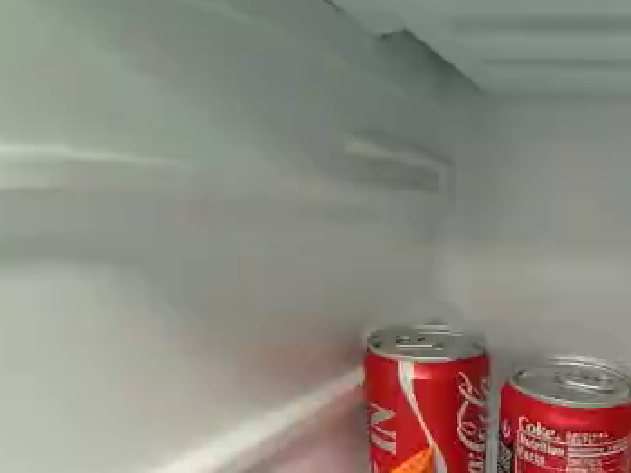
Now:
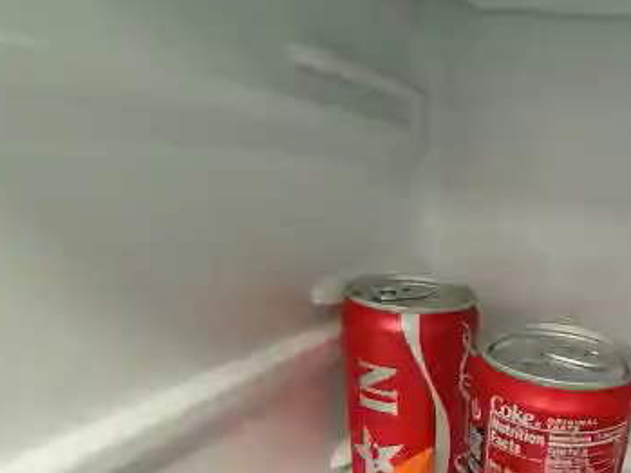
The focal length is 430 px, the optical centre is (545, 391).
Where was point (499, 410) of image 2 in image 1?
[526, 428]
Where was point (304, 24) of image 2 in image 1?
[354, 123]
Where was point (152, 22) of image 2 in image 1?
[247, 136]
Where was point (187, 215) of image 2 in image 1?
[269, 282]
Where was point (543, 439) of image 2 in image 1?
[562, 451]
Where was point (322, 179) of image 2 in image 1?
[368, 244]
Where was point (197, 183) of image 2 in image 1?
[277, 256]
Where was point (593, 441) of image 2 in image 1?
[606, 451]
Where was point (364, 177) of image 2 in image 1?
[400, 239]
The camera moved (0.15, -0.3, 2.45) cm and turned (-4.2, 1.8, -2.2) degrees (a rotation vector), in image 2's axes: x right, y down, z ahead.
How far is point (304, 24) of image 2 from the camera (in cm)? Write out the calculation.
Same point in image 1: (354, 123)
Lens distortion: too large to triangulate
Estimated depth ≈ 14.3 cm
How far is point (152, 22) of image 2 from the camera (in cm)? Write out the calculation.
Same point in image 1: (247, 136)
Lens distortion: too large to triangulate
Estimated depth ≈ 10.0 cm
